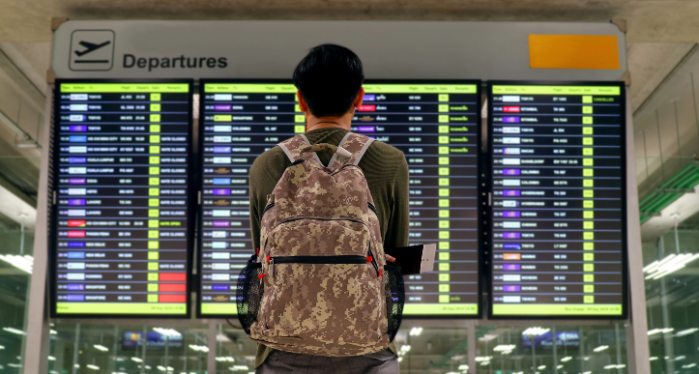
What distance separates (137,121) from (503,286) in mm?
2346

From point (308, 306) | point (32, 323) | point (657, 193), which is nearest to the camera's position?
point (308, 306)

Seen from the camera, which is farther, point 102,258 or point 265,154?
point 102,258

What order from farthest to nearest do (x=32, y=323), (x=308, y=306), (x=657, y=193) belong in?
(x=657, y=193) > (x=32, y=323) > (x=308, y=306)

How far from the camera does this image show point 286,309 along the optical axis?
62.3 inches

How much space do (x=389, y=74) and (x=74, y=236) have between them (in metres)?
2.07

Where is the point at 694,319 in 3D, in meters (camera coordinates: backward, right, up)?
(-5.84, 2.92, -1.12)

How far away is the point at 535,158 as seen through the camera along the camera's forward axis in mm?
4079

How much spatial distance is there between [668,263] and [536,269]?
267 centimetres

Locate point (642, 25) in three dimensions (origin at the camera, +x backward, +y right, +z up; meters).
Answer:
(-4.43, 1.87, 1.03)

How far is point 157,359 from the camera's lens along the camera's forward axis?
192 inches

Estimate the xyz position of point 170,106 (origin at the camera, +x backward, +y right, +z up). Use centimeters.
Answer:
(-417, -106, 48)

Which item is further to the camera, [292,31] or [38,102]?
[38,102]

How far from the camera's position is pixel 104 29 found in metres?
4.30

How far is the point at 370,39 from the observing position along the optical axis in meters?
4.27

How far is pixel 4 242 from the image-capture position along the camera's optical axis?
598 cm

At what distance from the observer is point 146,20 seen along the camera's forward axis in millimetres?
4316

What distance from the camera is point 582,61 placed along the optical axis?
422cm

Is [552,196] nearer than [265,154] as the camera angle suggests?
No

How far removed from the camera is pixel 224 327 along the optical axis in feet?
14.9

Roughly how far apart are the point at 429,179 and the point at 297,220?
251 cm

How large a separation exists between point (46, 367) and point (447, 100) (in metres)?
2.81

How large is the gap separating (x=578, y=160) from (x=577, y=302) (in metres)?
0.83
